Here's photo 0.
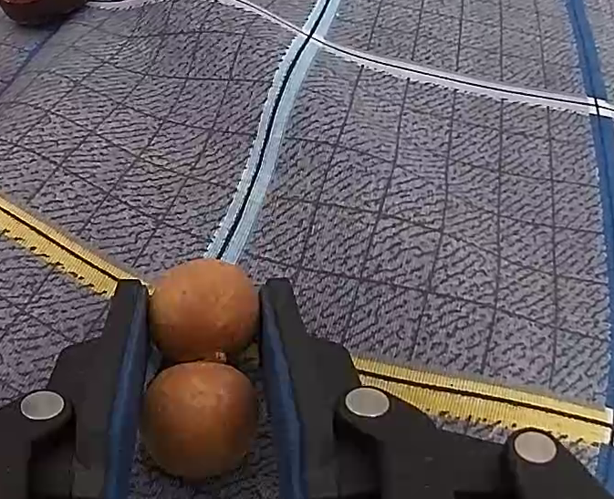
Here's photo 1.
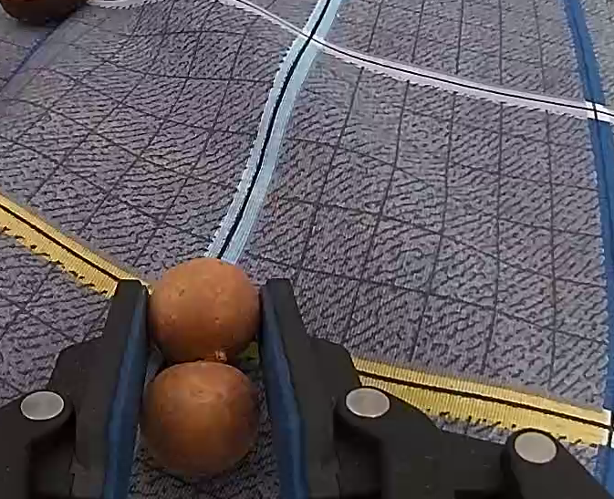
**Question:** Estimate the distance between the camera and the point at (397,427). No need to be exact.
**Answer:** 8 centimetres.

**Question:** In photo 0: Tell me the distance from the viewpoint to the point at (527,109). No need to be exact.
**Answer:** 17 centimetres.

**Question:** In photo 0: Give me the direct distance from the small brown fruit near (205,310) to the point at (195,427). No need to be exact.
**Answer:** 2 centimetres.

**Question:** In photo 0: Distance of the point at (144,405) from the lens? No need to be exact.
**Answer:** 10 centimetres.

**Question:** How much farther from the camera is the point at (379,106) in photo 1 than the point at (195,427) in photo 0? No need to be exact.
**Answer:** 7 centimetres.

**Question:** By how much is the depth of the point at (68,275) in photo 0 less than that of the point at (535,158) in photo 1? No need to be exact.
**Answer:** 3 centimetres.

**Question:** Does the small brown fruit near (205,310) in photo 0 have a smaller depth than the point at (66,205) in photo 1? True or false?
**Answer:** True.

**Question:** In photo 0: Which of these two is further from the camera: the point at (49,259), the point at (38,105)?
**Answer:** The point at (38,105).

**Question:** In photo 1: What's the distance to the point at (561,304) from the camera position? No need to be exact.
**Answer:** 13 centimetres.

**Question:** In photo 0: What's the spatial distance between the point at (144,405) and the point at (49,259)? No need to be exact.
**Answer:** 5 centimetres.

